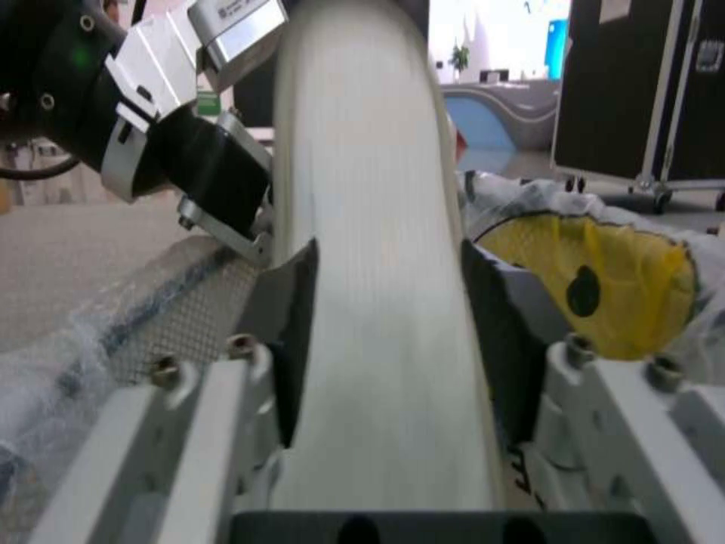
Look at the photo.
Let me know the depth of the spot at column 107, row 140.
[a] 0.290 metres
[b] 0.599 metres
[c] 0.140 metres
c
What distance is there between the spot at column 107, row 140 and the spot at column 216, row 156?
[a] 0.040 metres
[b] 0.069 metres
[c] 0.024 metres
a
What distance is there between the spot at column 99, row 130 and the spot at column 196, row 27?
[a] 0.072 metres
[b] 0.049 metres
b
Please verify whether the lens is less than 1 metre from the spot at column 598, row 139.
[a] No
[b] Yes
a
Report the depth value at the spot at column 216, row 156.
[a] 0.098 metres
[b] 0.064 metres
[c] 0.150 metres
c
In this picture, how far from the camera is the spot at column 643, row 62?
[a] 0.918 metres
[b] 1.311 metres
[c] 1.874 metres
c
